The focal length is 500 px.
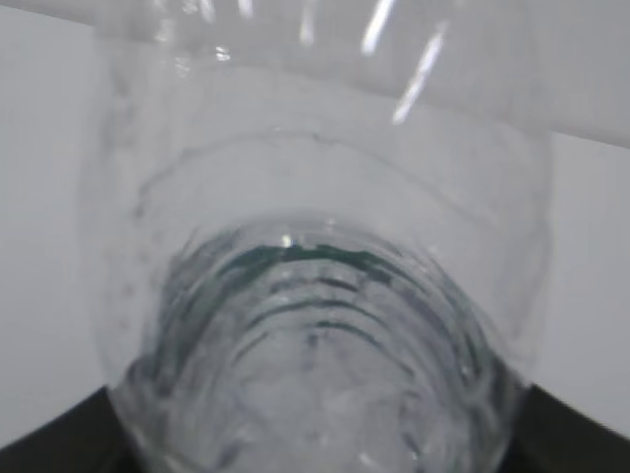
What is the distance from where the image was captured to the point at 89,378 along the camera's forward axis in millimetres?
206

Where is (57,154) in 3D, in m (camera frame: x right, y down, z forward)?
(-0.161, -0.051, 0.314)

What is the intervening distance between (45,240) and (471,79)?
12.24 inches

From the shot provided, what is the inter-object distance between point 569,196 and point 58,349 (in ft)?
1.120

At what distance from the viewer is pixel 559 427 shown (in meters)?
0.072

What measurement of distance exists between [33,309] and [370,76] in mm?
275

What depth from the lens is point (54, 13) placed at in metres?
0.461

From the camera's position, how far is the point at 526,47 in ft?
1.245

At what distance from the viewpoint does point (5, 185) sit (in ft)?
0.937

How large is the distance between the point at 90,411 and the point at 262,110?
287 mm

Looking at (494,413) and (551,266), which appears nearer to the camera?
(494,413)

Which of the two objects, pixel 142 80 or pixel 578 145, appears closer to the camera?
pixel 142 80

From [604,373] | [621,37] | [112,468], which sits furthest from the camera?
[621,37]

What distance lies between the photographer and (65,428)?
0.073 meters

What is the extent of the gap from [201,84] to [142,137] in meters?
0.065

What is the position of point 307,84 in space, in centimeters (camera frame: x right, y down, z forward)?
(-0.5, -11.4, 37.0)

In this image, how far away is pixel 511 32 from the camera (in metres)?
0.373

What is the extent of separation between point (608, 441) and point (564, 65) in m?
0.413

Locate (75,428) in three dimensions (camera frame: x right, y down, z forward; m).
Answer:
(-0.034, 0.027, 0.072)

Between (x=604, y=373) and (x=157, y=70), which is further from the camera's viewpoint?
(x=157, y=70)

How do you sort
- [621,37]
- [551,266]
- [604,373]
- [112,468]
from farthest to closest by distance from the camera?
1. [621,37]
2. [551,266]
3. [604,373]
4. [112,468]

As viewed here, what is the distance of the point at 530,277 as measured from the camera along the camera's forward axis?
299mm

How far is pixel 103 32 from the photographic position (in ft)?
1.248
